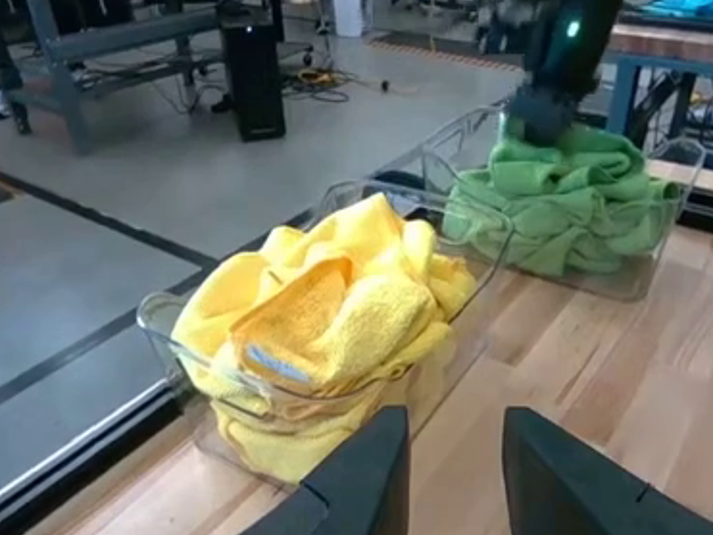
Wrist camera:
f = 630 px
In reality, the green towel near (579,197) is 7.6 inches wide.
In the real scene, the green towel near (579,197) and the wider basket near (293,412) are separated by 14.0 inches, point to point.
